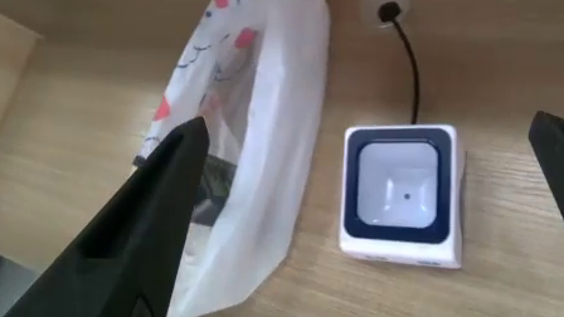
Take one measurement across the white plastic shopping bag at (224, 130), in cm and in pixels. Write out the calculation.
Physical size ≈ 16.0 cm
Edge pixels: (155, 115), (312, 151)
Size in the image = √((312 − 155)² + (151 − 115)²) = 161 px
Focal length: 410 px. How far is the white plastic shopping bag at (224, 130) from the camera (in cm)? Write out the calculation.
Depth = focal length × physical size ÷ size in the image = 410 × 16.0 ÷ 161 = 40.7 cm
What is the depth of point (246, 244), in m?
0.379
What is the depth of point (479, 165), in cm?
37.0
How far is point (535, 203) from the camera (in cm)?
34.5
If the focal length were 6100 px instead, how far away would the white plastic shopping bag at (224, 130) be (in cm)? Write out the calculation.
Depth = focal length × physical size ÷ size in the image = 6100 × 16.0 ÷ 161 = 606.2 cm
